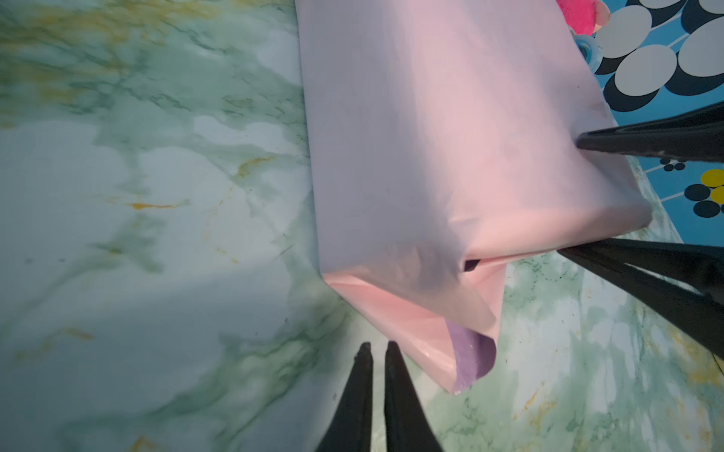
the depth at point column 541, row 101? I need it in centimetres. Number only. 10.2
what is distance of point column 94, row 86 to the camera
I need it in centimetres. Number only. 9.5
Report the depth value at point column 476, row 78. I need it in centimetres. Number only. 8.3
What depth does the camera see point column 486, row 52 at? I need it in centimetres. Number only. 9.3
